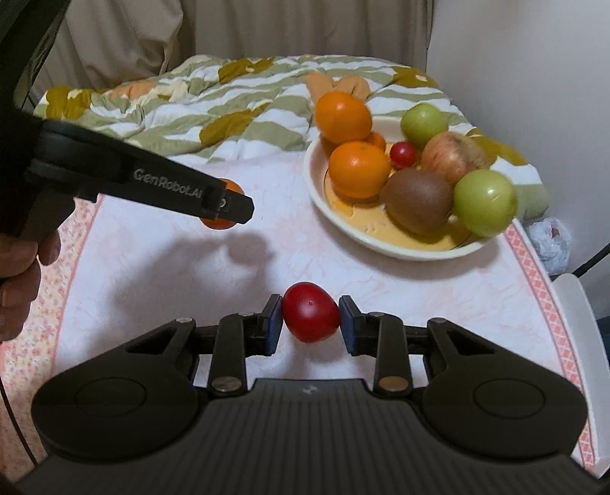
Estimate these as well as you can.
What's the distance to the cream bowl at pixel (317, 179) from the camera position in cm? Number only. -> 26.1
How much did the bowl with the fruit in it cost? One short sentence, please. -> I can't tell the bowl's price from a photo.
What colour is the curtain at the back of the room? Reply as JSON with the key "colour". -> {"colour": "beige"}
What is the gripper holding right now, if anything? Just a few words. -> A small, round red tomato
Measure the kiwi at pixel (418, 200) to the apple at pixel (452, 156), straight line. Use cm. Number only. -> 5.5
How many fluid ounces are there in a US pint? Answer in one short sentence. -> There are 16 US fluid ounces in a US pint.
